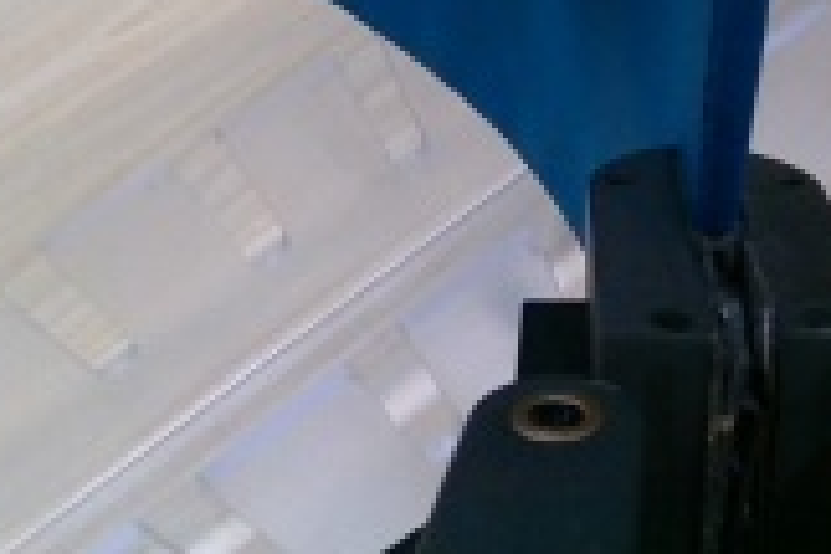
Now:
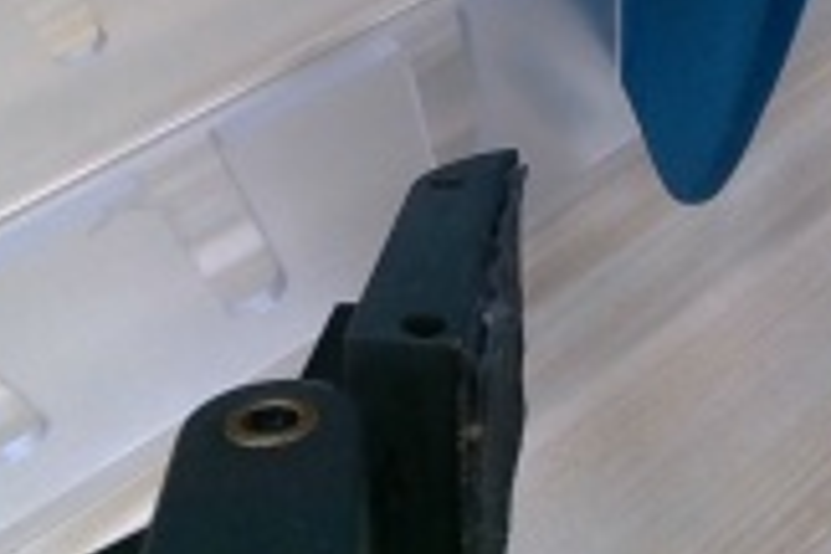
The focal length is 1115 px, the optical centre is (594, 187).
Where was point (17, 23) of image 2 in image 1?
[58, 352]
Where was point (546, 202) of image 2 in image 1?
hidden
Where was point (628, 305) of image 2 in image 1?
hidden
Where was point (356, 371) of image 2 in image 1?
on the gripper
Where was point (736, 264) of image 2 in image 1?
hidden
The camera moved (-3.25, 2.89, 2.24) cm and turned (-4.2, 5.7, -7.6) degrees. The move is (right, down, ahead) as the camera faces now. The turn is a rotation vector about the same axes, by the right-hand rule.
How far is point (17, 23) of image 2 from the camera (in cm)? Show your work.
Match in image 1: (58, 352)
Lens distortion: small
Corrected for the turn = (58, 352) rotated by (4.2, -5.7, 7.6) degrees = (-95, 193)
Disparity in y = 193 - 23 = 170 px
Pixels from centre = 193 - 187 = 6 px
Depth = (focal length * move down - pixels from centre * move ahead) / disparity = (1115 * 2.89 - 6 * 2.24) / 170 = (3222.35 - 13.44) / 170 = 3208.91 / 170 = 18.9 cm
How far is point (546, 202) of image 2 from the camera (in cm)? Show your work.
Match in image 1: hidden, so can't triangulate
Estimated depth: about 21.1 cm
